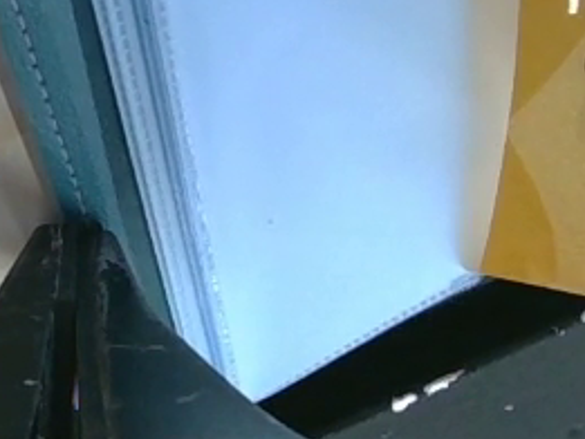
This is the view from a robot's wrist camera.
range to the surface at (548, 36) = 5.8 inches.
dist the surface at (503, 90) to the surface at (456, 88) = 0.3 inches.
camera range to the surface at (456, 88) = 6.0 inches.
camera depth of the surface at (384, 160) = 6.1 inches.
the surface at (503, 209) to the surface at (95, 75) straight line = 2.9 inches.
the surface at (95, 75) distance from viewpoint = 4.9 inches.
est. distance the surface at (548, 36) to the surface at (384, 160) = 1.1 inches.
